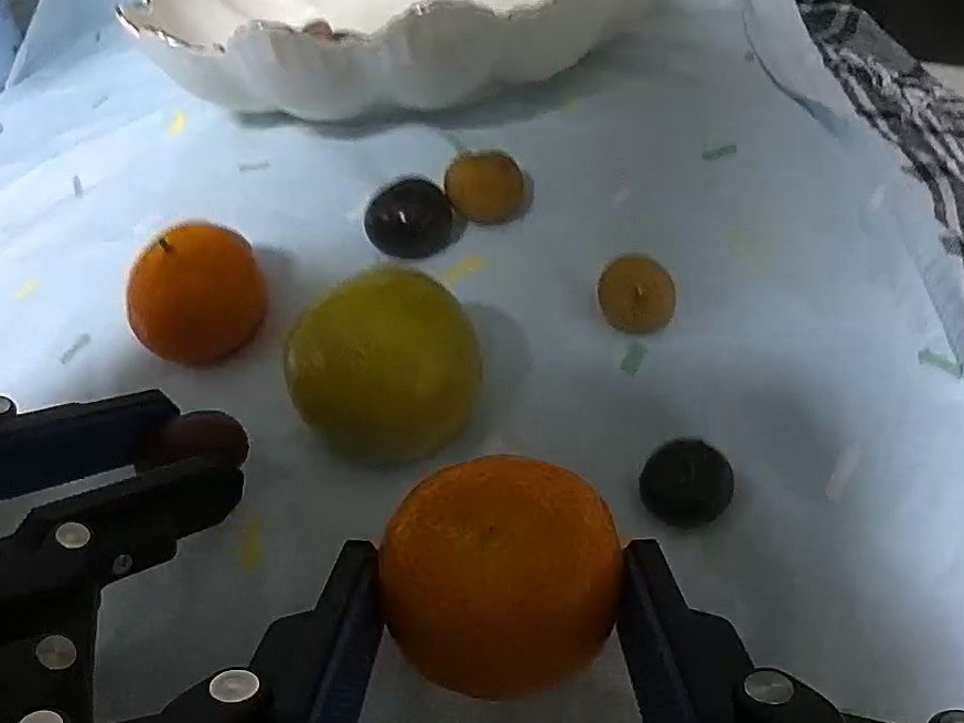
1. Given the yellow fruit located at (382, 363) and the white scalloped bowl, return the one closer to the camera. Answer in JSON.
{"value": "yellow fruit"}
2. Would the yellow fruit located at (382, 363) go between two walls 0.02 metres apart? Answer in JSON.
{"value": false}
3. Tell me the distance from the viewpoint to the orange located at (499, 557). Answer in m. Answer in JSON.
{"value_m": 0.10}
